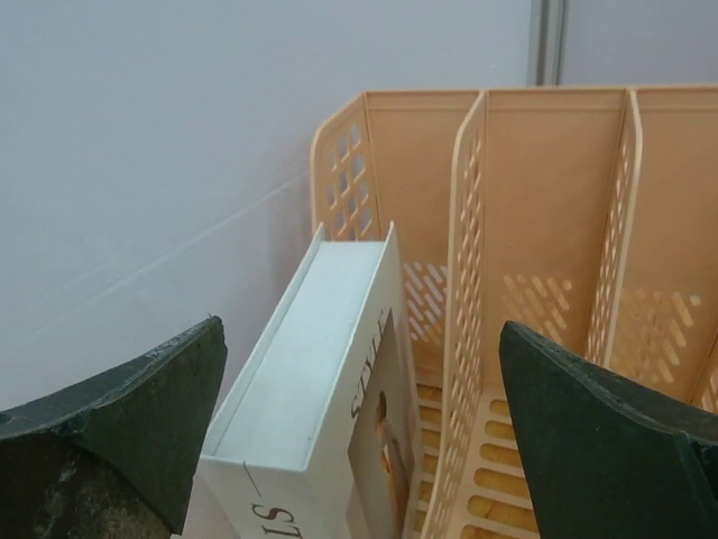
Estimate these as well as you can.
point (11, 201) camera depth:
200 mm
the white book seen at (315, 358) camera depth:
193 mm
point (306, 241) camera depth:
346 mm
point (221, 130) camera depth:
270 mm
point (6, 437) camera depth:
62 mm
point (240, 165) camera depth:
286 mm
